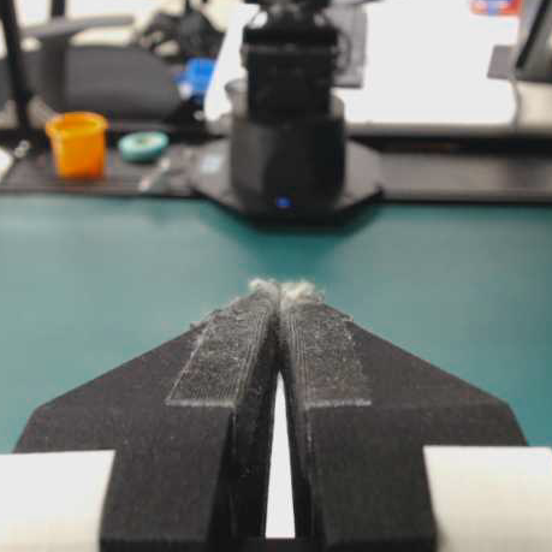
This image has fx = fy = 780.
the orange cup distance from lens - 83.7 cm
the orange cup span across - 5.8 cm
